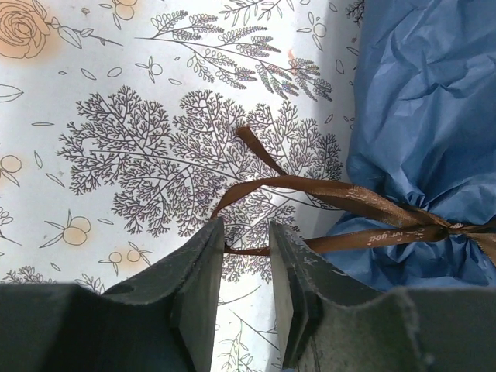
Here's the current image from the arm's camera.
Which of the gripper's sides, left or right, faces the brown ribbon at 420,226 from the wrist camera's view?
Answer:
right
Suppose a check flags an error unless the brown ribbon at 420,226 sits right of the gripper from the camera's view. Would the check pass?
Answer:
yes
